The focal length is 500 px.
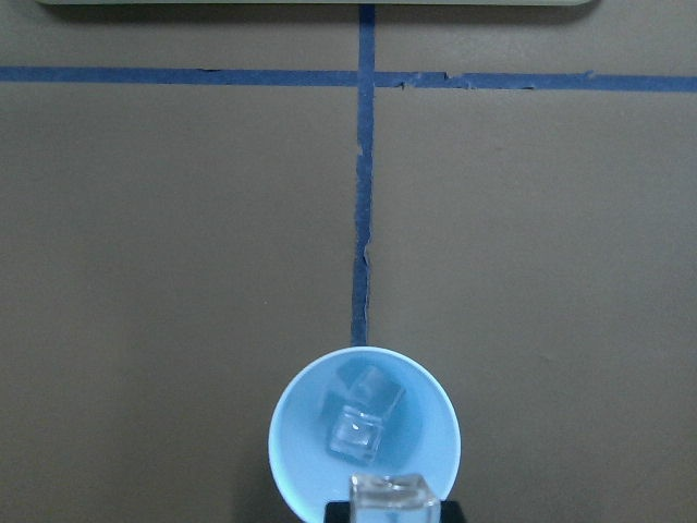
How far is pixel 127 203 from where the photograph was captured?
29.8 cm

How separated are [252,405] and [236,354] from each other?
0.099 feet

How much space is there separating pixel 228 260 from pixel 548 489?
22.1 cm

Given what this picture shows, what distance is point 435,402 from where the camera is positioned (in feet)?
0.721

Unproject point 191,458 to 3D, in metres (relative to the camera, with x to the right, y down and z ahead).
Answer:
(-0.089, 0.112, 0.283)

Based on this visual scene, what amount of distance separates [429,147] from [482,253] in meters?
0.070

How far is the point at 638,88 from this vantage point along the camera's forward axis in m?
0.300

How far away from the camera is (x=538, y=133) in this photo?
298mm

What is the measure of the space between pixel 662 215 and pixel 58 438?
37.0 cm

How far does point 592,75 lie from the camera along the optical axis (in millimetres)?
301

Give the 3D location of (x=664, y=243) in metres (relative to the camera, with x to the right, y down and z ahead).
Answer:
(0.182, -0.009, 0.291)

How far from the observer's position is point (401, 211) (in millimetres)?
295

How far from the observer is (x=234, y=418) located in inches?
11.21

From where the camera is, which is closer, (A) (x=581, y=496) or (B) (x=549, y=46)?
(A) (x=581, y=496)

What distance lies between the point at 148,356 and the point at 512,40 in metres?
0.285

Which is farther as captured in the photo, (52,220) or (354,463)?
(52,220)

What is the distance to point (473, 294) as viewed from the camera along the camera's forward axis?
0.951 ft

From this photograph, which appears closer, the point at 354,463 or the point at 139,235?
the point at 354,463

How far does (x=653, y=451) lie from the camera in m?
0.280

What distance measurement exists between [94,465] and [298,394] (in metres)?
0.145

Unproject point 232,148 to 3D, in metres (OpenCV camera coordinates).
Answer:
(-0.070, -0.066, 0.300)
